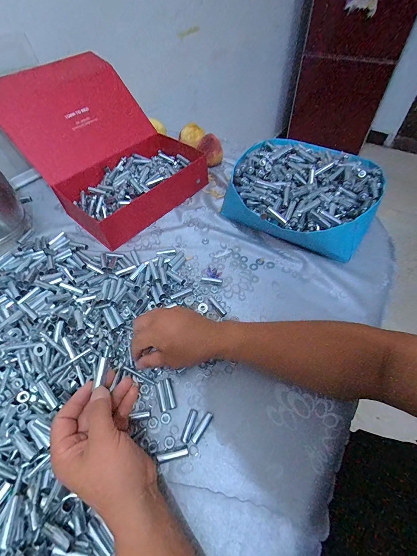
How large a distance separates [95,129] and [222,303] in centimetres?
50.5

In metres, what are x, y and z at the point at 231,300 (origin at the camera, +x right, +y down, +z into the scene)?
(0.040, 0.040, 0.449)

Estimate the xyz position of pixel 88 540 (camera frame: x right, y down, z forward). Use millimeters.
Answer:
(-127, 277, 270)

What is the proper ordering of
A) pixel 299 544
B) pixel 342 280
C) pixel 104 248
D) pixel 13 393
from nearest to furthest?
pixel 299 544
pixel 13 393
pixel 342 280
pixel 104 248

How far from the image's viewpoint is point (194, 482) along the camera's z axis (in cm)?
30.3

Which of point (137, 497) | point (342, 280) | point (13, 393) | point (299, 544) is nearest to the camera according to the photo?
point (137, 497)

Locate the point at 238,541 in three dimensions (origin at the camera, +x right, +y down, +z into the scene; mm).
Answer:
(32, 282, 274)

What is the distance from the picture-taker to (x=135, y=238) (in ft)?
1.79

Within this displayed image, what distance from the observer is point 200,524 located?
11.12 inches

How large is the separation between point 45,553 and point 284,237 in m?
0.54

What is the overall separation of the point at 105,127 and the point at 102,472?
0.66 m

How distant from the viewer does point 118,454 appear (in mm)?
240

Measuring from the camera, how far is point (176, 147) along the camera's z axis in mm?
662

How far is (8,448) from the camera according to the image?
305mm

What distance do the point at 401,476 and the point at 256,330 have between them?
369 millimetres

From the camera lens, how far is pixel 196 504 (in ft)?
0.96

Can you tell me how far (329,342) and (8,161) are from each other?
2.649ft

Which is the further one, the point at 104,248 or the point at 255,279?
the point at 104,248

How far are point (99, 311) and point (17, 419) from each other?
0.543 ft

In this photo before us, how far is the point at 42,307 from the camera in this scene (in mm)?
417

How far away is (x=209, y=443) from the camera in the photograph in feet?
1.07

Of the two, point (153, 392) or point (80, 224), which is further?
point (80, 224)
